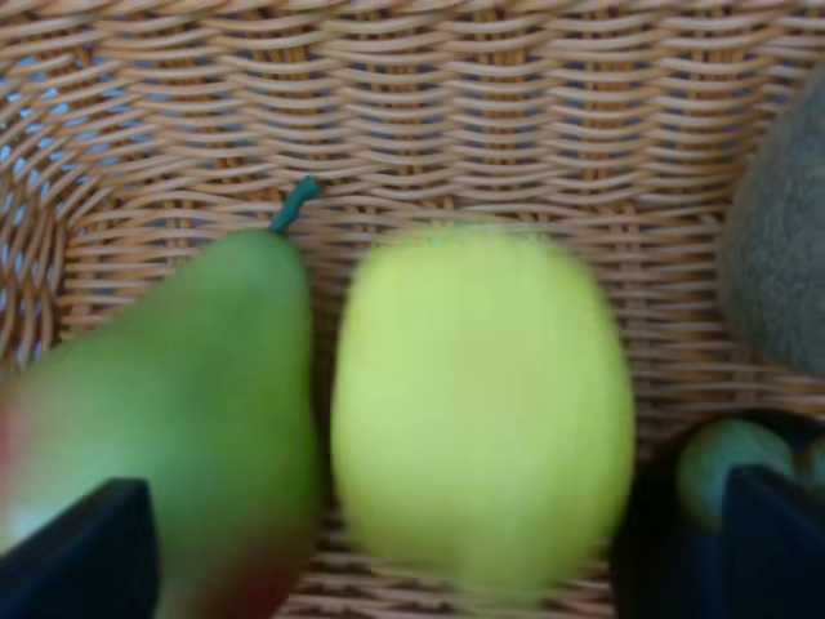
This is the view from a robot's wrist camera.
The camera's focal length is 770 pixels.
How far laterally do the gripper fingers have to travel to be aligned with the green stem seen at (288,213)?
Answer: left by 4.2 centimeters
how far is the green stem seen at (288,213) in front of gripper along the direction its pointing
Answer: 13.3 centimeters
